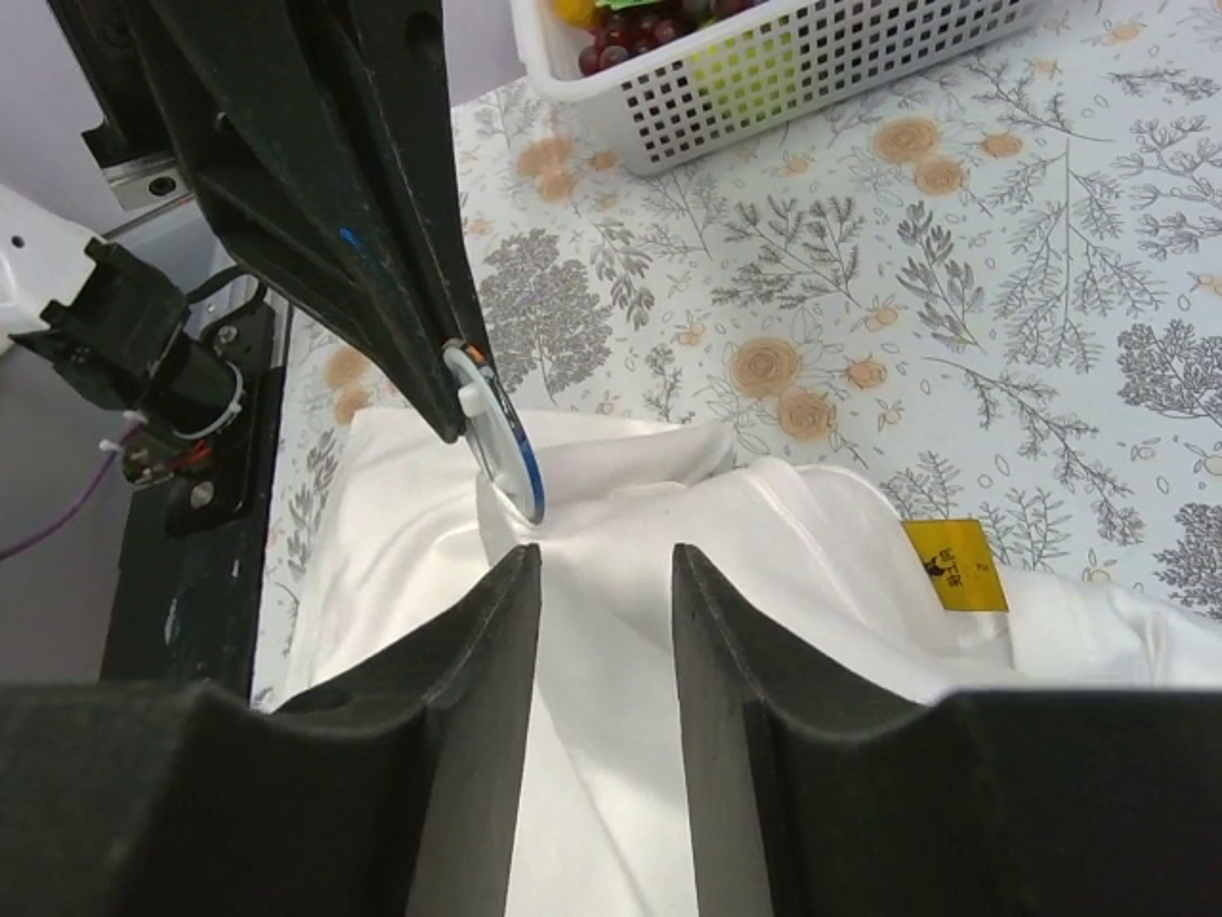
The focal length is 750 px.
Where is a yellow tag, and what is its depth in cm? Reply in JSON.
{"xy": [951, 545], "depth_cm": 27.6}
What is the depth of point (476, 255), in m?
0.552
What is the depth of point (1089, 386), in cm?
35.3
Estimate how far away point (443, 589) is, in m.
0.420
